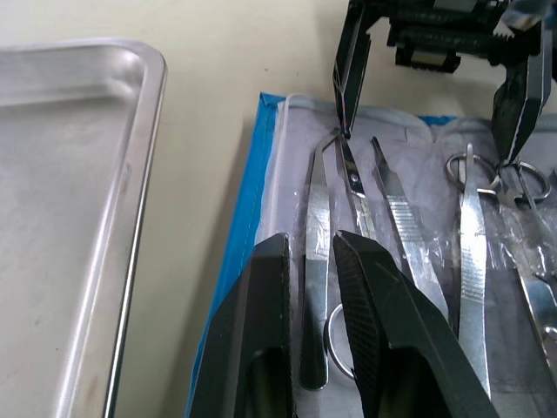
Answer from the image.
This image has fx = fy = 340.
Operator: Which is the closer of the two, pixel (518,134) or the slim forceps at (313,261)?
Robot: slim forceps at (313,261)
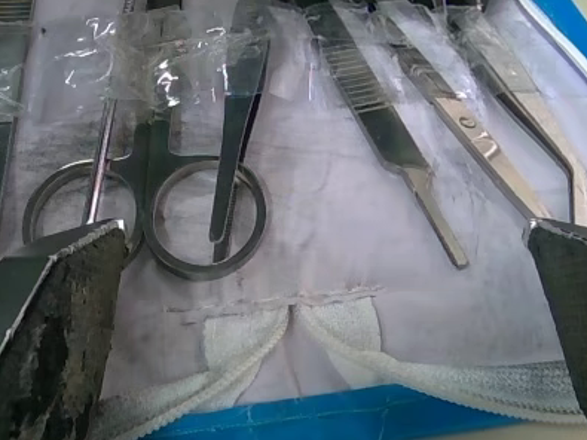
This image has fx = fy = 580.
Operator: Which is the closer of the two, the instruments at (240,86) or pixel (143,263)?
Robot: pixel (143,263)
